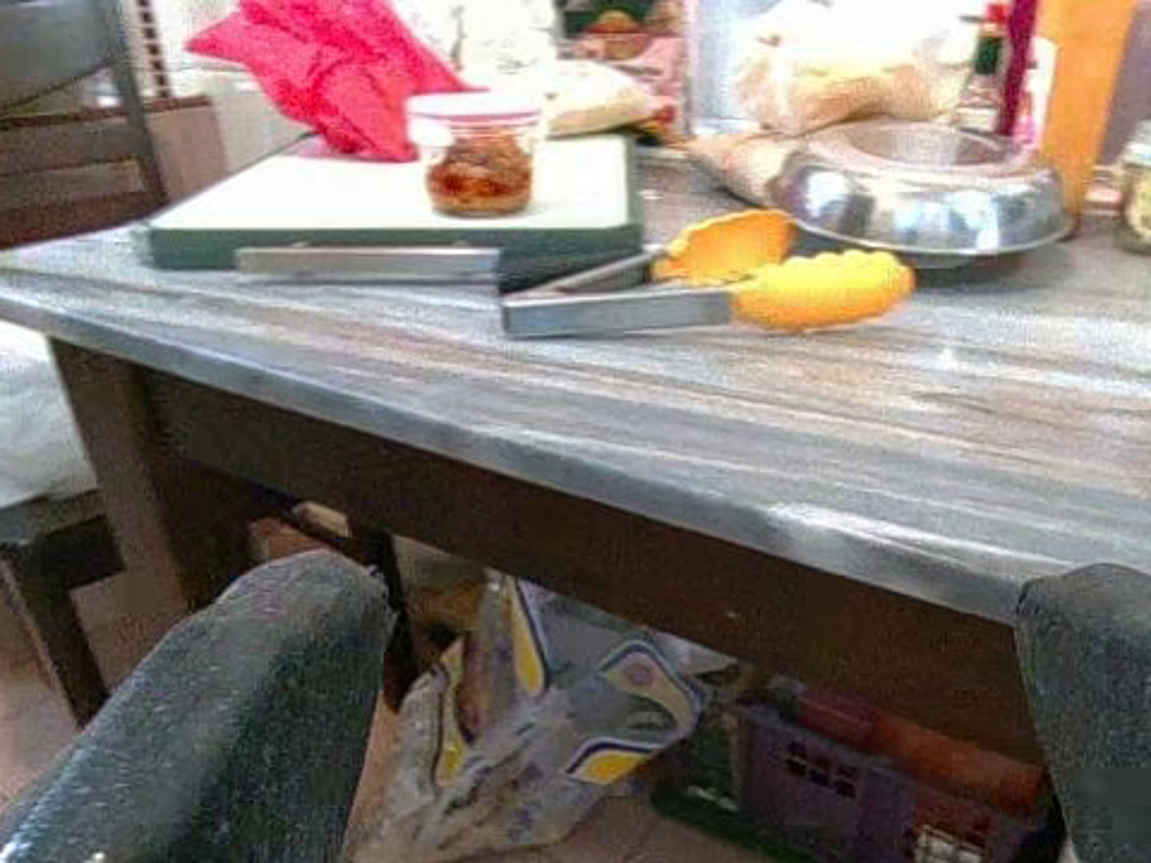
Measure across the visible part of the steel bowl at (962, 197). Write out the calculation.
Real size ≈ 15.7 cm
Opposite edges: (785, 164), (1065, 217)
Apparent size = √((1065 - 785)² + (217 - 164)²) = 285 px
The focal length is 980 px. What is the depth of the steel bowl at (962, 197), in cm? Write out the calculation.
Depth = focal length × real size / apparent size = 980 × 15.7 / 285 = 54.0 cm
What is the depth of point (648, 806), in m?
1.125
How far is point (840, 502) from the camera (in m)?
0.316
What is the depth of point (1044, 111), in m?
0.586
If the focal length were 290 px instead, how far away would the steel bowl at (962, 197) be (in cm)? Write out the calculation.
Depth = focal length × real size / apparent size = 290 × 15.7 / 285 = 16.0 cm
